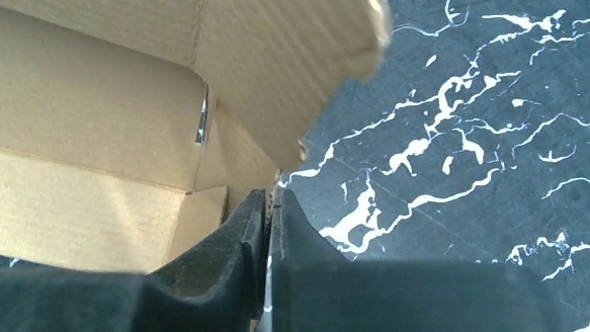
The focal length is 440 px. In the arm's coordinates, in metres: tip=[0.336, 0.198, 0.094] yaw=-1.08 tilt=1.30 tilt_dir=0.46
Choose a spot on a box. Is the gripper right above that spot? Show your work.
Box: at (62, 13)
Where the gripper would land: (253, 246)
Offset right in the picture ≈ -0.058 m
Offset up in the picture ≈ 0.033 m
Picture right, in the arm's axes = (cos(yaw), sin(yaw)) = (cos(-1.08), sin(-1.08)) = (0.471, -0.882)
Picture up, in the arm's axes = (-sin(yaw), cos(yaw)) = (0.882, 0.471)
Move = offset right × picture right + offset up × picture up = -0.058 × (0.471, -0.882) + 0.033 × (0.882, 0.471) = (0.002, 0.067) m
Goal = tip + move = (0.336, 0.198) + (0.002, 0.067) = (0.338, 0.265) m
Distance to move = √(0.002² + 0.067²) = 0.067 m
Lined up (within 0.02 m)? 0.067 ≥ 0.02, so no
